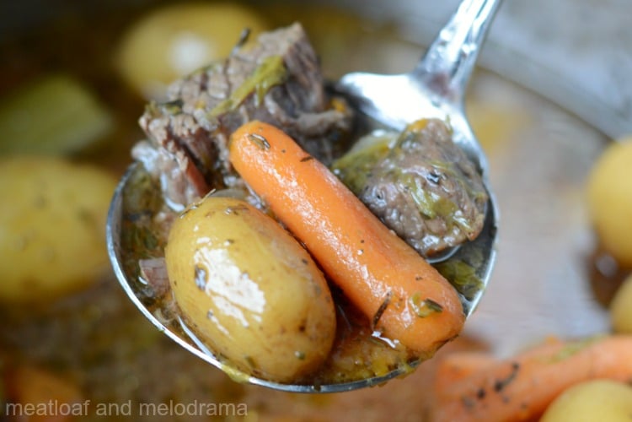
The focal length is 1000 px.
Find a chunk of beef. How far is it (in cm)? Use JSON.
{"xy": [235, 103], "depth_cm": 19.6}
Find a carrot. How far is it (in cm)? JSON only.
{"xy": [349, 240], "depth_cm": 17.6}
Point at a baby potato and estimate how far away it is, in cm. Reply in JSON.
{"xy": [249, 289], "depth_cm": 16.3}
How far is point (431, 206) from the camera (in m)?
0.186
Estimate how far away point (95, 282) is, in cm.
25.9
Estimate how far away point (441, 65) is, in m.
0.219
